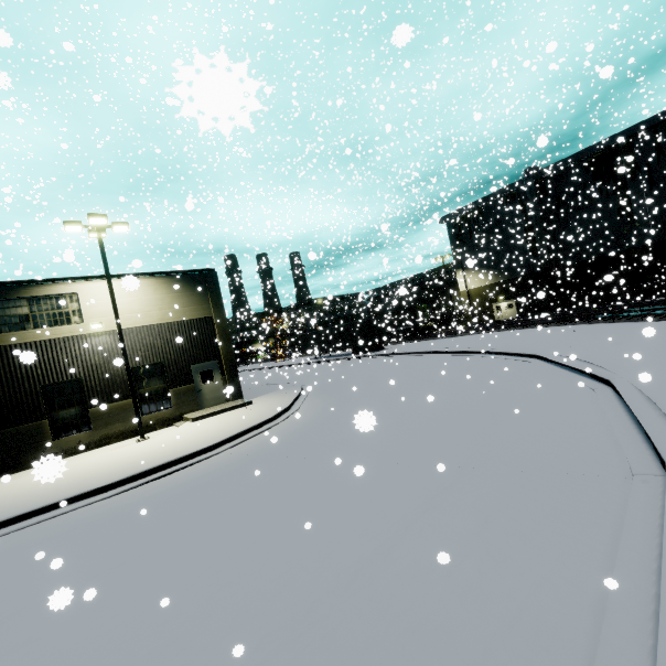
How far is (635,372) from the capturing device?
9695mm

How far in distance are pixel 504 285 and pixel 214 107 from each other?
46.5m

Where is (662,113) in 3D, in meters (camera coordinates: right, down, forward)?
(28.35, -18.89, 30.06)

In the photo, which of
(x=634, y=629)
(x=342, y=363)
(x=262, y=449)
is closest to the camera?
(x=634, y=629)

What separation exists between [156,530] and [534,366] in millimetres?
14209

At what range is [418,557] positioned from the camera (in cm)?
449

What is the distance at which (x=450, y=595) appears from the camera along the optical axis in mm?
3783

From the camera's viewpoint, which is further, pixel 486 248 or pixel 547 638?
pixel 486 248

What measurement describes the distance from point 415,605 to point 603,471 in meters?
3.97

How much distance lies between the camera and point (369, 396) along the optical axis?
1562 cm

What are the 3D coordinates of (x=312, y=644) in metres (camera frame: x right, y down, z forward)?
(-0.20, 3.14, 3.54)

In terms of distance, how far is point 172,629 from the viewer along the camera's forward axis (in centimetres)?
415

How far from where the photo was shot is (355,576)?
4.40m

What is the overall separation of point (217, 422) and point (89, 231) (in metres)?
10.7

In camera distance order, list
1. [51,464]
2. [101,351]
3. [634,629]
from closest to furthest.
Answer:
[51,464] → [634,629] → [101,351]

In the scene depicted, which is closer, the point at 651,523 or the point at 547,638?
the point at 547,638

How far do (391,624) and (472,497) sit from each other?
266cm

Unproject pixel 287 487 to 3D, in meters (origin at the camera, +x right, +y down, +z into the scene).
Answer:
(-0.98, 3.35, 7.60)

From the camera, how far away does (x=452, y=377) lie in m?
15.8

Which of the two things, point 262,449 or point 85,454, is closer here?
point 262,449

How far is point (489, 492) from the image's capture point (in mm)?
5697

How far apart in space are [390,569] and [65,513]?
872cm

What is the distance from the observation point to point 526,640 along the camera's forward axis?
311 cm
